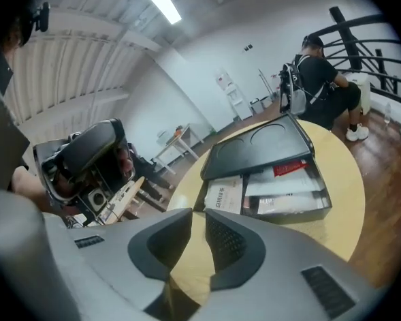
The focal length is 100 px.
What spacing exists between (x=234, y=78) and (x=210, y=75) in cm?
84.7

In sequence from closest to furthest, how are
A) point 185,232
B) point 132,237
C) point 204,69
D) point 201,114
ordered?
point 132,237 → point 185,232 → point 204,69 → point 201,114

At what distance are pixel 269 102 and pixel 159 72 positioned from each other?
4301 mm

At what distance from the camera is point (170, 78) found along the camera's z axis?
321.0 centimetres

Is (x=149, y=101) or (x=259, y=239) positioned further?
(x=149, y=101)

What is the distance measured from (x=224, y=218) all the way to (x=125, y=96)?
18.029ft

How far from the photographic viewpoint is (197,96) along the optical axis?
133.91 inches

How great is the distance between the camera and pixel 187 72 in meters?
2.93

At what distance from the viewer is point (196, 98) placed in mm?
3430

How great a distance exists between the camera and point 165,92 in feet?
11.46

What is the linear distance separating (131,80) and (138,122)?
1876 millimetres

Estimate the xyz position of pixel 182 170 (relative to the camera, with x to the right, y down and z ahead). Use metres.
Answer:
(-0.643, 0.349, 3.686)

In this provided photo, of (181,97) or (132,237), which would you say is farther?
(181,97)

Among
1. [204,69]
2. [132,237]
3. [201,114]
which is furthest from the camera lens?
[201,114]

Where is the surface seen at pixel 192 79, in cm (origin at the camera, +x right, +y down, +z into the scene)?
(-28.1, -287.0, 306.1)

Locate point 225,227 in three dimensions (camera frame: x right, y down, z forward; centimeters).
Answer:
(1.9, 5.2, 7.2)

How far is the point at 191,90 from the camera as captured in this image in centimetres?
328.9

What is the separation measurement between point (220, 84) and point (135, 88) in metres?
3.51

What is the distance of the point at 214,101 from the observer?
11.337 ft

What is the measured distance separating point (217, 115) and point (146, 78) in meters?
3.30

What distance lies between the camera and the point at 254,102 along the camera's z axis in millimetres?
3096

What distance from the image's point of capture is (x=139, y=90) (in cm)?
341.3

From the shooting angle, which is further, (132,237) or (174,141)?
(174,141)
